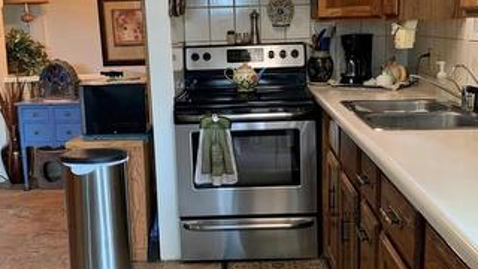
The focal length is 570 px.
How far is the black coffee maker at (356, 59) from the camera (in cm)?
345.7
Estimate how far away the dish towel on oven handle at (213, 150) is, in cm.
300.6
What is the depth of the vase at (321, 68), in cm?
354.1
